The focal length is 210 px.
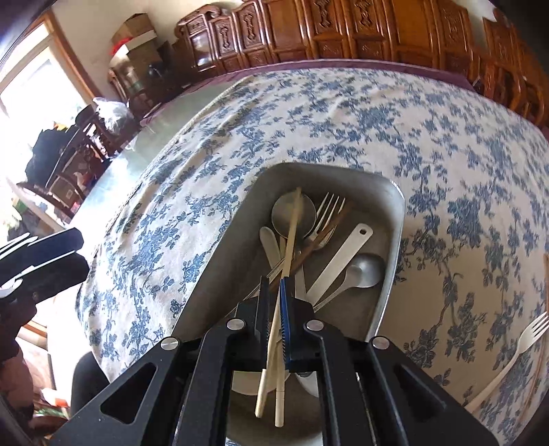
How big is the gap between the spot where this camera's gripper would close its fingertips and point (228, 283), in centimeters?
5.7

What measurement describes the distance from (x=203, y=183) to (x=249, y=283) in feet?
0.578

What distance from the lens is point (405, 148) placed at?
219 millimetres

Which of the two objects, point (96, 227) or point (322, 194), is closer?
point (322, 194)

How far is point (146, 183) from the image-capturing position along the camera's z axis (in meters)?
0.349

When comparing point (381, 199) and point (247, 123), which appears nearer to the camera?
point (381, 199)

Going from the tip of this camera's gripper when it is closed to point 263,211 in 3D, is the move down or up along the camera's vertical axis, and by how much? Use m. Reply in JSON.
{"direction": "up", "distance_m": 0.055}

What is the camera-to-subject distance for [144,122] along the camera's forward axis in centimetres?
116.9

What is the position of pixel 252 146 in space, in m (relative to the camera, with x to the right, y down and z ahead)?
(-0.032, -0.131, 0.304)

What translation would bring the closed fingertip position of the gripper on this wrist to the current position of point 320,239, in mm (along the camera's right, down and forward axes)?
(39, -29, 49)

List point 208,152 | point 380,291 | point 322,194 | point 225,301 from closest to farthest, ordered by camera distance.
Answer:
point 380,291, point 225,301, point 322,194, point 208,152

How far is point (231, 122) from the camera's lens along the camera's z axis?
371 millimetres

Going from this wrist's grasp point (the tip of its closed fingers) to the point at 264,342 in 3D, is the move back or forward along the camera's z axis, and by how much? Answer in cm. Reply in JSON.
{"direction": "back", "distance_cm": 5.6}

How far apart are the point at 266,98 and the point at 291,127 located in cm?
16.8

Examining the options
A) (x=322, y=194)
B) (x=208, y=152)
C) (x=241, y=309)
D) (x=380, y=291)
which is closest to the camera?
(x=241, y=309)

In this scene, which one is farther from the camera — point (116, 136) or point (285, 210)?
point (116, 136)

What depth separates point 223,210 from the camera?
250mm

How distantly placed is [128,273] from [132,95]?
1747mm

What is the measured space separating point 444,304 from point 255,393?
0.163 metres

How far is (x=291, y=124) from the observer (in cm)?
30.9

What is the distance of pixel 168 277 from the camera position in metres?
0.221

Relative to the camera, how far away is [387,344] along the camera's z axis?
0.064 metres

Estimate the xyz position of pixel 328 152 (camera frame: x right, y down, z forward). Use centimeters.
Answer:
(7.1, -10.1, 25.0)

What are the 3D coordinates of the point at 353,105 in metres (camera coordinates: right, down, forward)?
(0.138, -0.218, 0.300)

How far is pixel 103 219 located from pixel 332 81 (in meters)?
0.608

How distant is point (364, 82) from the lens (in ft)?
1.138

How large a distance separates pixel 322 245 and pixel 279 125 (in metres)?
0.232
